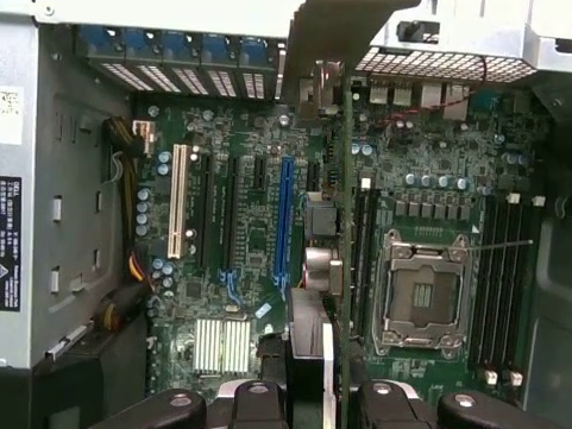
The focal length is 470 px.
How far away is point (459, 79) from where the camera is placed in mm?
323

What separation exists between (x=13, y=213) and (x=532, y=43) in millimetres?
258

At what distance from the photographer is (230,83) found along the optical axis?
0.297 m

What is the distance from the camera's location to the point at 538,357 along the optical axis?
1.207ft

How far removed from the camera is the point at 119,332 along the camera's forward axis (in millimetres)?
296

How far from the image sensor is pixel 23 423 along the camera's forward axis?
22.3 centimetres

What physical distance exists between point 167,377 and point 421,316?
0.208 metres

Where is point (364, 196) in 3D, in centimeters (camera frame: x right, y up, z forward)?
(6.0, 1.4, 36.3)

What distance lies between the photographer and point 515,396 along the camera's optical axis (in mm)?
375

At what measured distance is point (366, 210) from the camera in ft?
1.198

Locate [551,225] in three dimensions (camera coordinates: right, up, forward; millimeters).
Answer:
(207, -8, 364)

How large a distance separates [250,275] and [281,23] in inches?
8.17

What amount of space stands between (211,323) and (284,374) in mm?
252

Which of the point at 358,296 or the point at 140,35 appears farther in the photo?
the point at 358,296

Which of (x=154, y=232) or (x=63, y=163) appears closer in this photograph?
(x=63, y=163)

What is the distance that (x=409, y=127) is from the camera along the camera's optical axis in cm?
35.6

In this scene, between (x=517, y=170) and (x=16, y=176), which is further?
(x=517, y=170)
